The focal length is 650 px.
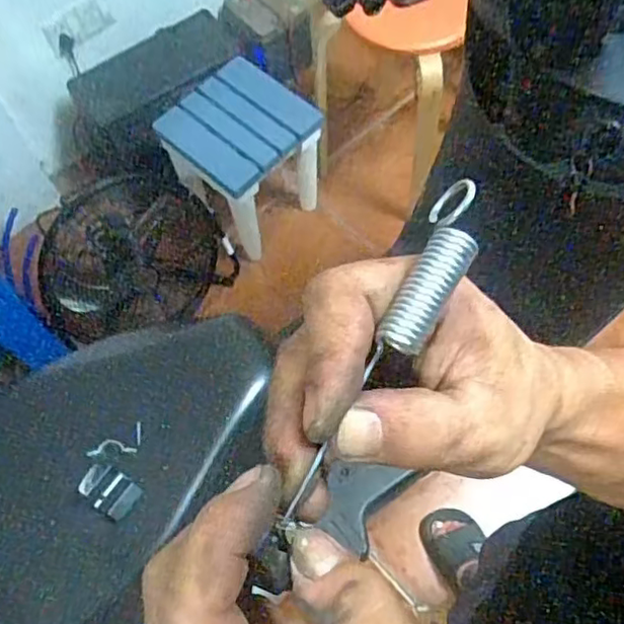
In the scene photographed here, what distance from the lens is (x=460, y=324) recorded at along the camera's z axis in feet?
0.68

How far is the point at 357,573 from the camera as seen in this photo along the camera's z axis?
172mm

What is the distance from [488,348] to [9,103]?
1.45 meters

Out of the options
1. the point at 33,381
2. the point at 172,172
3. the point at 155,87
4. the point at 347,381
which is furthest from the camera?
the point at 155,87

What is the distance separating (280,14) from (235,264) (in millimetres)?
622

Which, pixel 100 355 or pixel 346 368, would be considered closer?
pixel 346 368

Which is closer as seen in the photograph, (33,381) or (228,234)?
(33,381)

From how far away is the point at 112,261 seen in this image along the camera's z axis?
4.217 feet

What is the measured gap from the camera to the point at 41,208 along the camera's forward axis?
1597 mm

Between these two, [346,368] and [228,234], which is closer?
[346,368]

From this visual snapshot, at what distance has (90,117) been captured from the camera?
154.3cm

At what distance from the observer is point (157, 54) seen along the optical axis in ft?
4.99

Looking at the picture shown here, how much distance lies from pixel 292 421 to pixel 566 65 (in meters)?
0.61

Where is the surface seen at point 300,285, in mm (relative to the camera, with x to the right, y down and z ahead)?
(-28, -56, 1547)

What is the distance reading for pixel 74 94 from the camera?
4.952 ft

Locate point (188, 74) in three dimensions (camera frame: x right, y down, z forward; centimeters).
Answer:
(-28.2, -53.0, 156.5)

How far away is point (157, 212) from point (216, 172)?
154 millimetres

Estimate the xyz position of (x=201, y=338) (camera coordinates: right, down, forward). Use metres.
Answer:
(-0.122, 0.032, 0.713)

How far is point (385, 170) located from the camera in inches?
61.57

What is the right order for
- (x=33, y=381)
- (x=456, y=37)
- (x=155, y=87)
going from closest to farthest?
(x=33, y=381)
(x=456, y=37)
(x=155, y=87)

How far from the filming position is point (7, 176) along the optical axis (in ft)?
4.96

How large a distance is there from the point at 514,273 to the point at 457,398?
775 millimetres

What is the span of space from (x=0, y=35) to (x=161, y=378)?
969 mm
